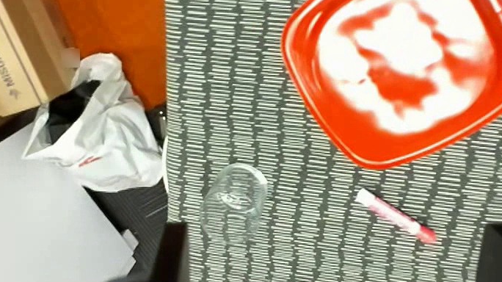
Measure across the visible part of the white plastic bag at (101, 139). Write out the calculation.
True size ≈ 28.2 cm
Edge pixels: (80, 184), (129, 84)
Apparent size = √((129 − 80)² + (184 − 84)²) = 111 px
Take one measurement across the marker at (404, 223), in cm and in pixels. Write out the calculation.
True size ≈ 13.6 cm
Edge pixels: (357, 194), (437, 243)
Apparent size = √((437 − 357)² + (243 − 194)²) = 94 px
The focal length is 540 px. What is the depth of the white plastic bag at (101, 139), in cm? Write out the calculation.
Distance from the camera = focal length × true size / apparent size = 540 × 28.2 / 111 = 137.2 cm
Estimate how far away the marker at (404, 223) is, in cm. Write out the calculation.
Distance from the camera = focal length × true size / apparent size = 540 × 13.6 / 94 = 78.1 cm
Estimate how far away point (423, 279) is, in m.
0.784
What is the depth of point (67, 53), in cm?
130.1
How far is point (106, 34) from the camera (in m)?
1.316
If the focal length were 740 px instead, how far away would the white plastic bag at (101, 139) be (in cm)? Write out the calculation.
Distance from the camera = focal length × true size / apparent size = 740 × 28.2 / 111 = 188.0 cm
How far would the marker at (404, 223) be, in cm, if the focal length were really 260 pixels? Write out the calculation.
Distance from the camera = focal length × true size / apparent size = 260 × 13.6 / 94 = 37.6 cm
